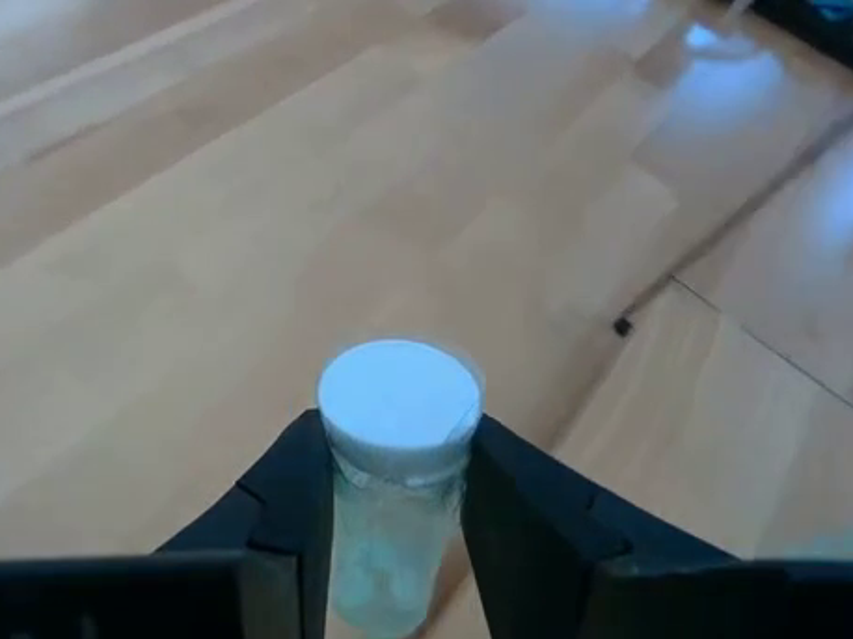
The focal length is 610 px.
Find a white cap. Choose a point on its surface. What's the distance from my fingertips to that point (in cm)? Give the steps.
Where the fingertips would meet: pixel (398, 446), depth ≈ 11.0 cm
White cap: pixel (397, 390), depth ≈ 9.8 cm
Ahead = object depth - fingertip depth = 9.8 - 11.0 = -1.2 cm
Right of the fingertips ≈ -0.1 cm
Down from the fingertips ≈ -1.1 cm
Total distance = sqrt(ahead^2 + right^2 + down^2) = sqrt((-1.2)^2 + (-0.1)^2 + (-1.1)^2) = 1.6 cm
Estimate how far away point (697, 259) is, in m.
0.391
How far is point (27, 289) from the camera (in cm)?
28.3
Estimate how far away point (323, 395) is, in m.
0.097
